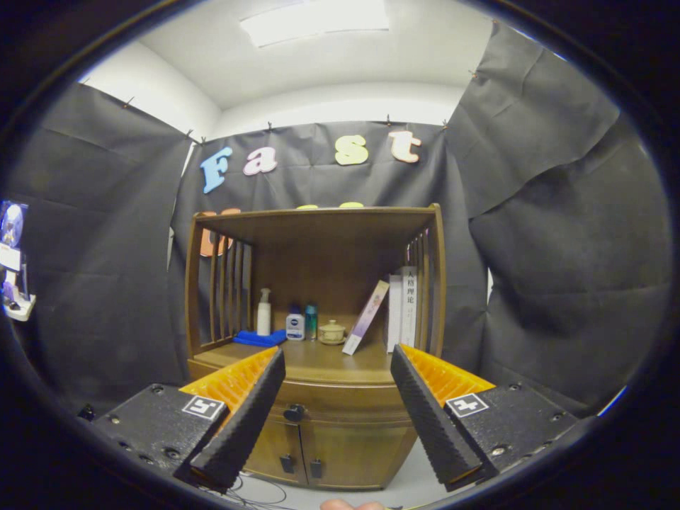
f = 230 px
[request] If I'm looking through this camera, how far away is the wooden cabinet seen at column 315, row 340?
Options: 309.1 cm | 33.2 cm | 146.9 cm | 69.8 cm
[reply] 69.8 cm
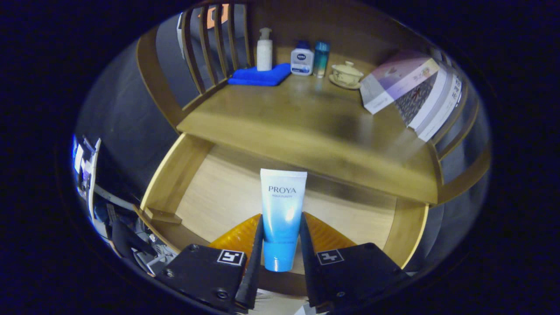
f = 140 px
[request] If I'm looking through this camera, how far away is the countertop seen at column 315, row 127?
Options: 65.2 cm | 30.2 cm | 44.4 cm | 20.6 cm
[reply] 20.6 cm
